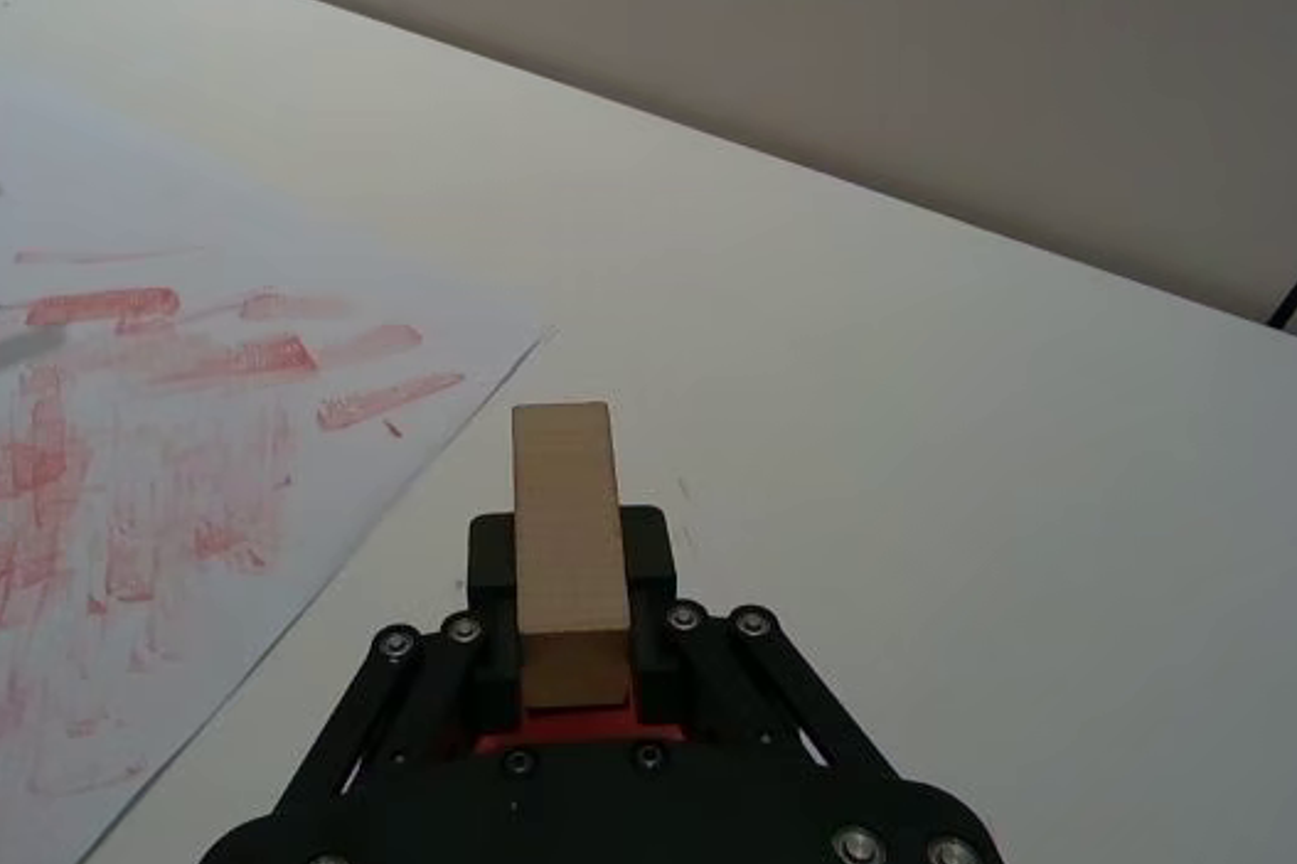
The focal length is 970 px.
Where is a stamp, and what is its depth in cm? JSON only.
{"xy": [567, 532], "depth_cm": 15.5}
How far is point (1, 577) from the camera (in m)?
0.209
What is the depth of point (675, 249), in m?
0.316
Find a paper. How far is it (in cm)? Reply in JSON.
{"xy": [124, 439], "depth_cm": 24.0}
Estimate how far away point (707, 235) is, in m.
0.323
